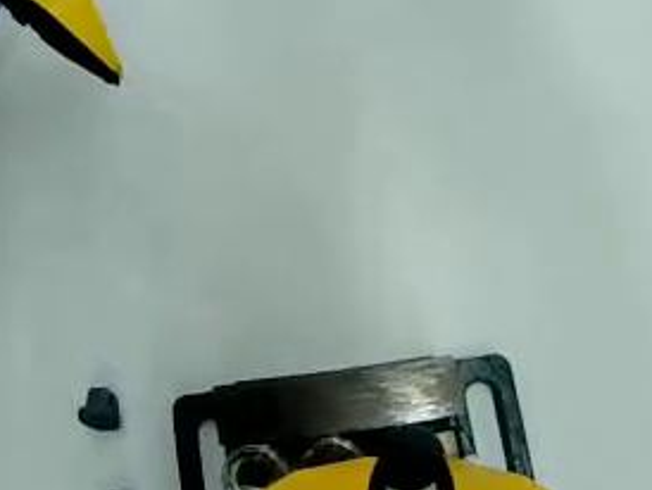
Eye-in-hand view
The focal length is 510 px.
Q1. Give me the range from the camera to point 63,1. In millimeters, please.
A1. roughly 136 mm

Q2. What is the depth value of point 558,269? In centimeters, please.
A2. roughly 20.8 cm

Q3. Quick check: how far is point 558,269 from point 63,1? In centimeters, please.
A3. roughly 22.4 cm

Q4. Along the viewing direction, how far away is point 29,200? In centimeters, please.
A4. roughly 24.1 cm

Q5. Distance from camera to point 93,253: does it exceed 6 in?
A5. yes

